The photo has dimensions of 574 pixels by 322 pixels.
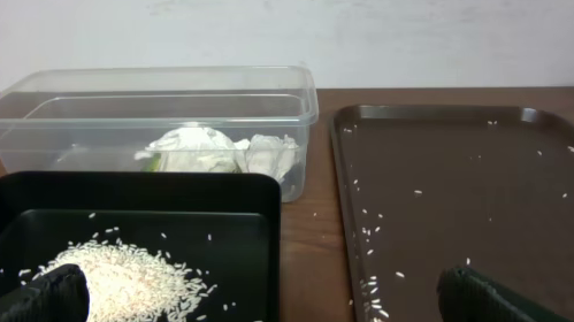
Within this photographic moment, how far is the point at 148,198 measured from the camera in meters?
0.349

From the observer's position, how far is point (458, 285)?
3.61 inches

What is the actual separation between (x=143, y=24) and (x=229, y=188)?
35.8 centimetres

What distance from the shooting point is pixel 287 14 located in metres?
0.554

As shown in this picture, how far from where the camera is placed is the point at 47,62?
586mm

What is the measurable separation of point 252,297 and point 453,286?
8.24 inches

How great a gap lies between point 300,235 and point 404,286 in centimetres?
9.5

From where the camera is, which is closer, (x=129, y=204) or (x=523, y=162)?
(x=129, y=204)

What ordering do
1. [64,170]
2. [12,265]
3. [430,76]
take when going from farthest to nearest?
[430,76] → [64,170] → [12,265]

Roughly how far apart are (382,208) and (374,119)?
188 mm

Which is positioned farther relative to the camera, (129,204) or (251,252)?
(129,204)

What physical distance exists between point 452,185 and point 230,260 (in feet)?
0.788

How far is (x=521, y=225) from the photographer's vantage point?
0.347 m

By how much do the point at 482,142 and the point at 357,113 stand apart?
0.514 ft

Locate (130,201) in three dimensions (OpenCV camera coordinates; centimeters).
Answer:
(-15.1, 3.9, 35.1)

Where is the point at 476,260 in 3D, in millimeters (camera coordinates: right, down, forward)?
(153, 80, 313)

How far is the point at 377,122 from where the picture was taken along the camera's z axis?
513mm

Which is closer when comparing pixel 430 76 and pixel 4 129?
pixel 4 129

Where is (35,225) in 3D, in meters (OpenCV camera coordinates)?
(-0.239, 0.062, 0.338)

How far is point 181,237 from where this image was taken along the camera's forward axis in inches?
12.92

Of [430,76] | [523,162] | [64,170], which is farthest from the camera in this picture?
[430,76]

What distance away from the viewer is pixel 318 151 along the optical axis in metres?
0.454

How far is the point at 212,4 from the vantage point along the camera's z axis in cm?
54.3
